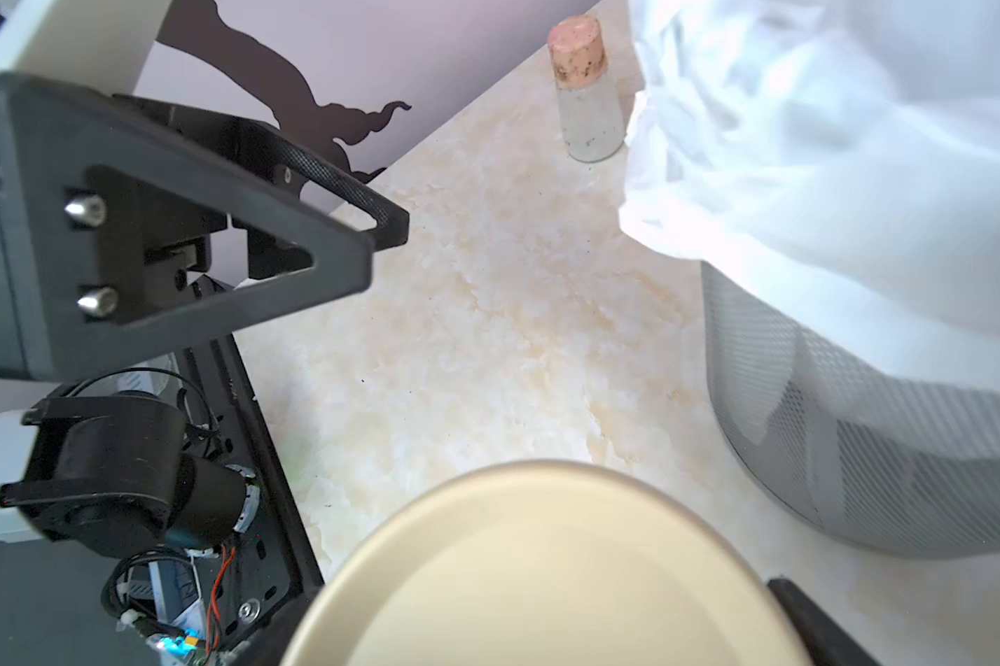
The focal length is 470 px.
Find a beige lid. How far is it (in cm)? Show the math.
Position in the image: (542, 631)
Edge pixels: (303, 621), (787, 621)
Apparent size = 787 - 303 = 484 px
Physical size: about 7.5 cm
Depth = focal length * physical size / apparent size = 470 * 7.5 / 484 = 7.3 cm
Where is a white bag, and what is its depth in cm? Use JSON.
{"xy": [934, 132], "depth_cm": 6.6}
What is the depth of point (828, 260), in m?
0.09
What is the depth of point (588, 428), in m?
0.37
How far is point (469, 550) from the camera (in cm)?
7.8
